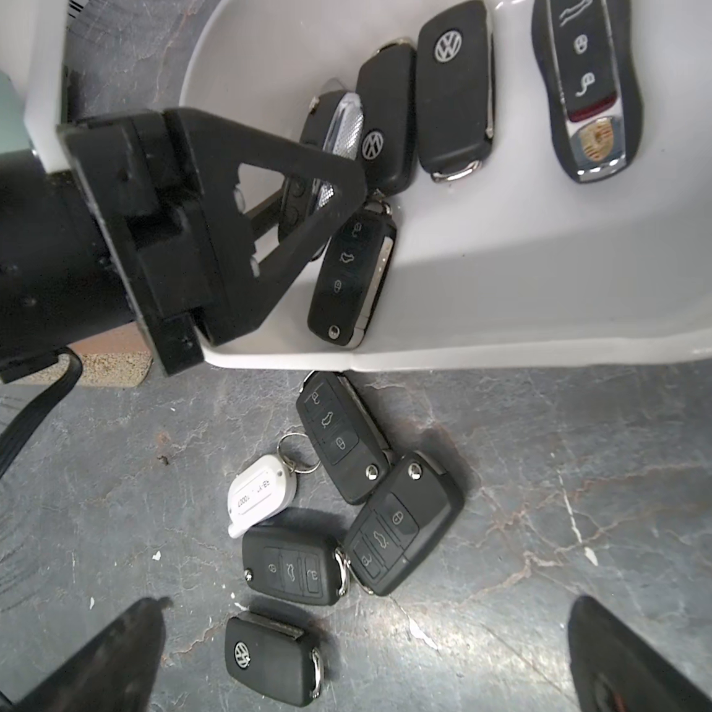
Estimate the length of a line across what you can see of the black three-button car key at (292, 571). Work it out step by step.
Actual span: about 3.5 cm
Edges: (287, 600), (301, 531)
Apparent span = sqrt((301 - 287)^2 + (600 - 531)^2) = 70 px
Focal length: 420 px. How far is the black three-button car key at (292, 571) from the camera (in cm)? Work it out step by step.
Distance = focal length * actual span / apparent span = 420 * 3.5 / 70 = 21.0 cm
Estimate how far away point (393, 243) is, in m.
0.200
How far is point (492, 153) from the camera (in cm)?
18.0
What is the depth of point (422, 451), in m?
0.197
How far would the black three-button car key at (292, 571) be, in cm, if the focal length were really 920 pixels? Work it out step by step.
Distance = focal length * actual span / apparent span = 920 * 3.5 / 70 = 46.0 cm
